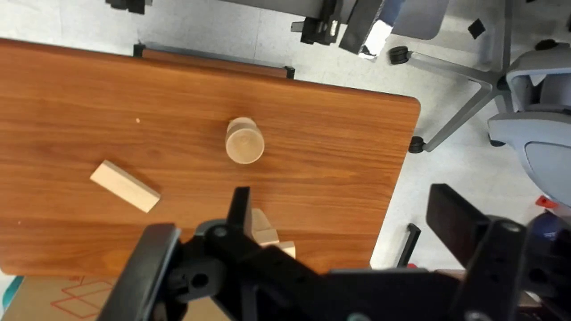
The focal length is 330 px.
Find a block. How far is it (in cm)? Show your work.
Position in the image: (109, 176)
Edge pixels: (97, 168), (155, 204)
Size in the image = sqrt((155 - 97)^2 + (204 - 168)^2) = 68 px
True size: about 8.8 cm
Distance from the camera = focal length * true size / size in the image = 330 * 8.8 / 68 = 42.7 cm
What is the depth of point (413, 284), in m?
0.09
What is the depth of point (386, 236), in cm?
167.0
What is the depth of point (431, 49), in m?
1.27
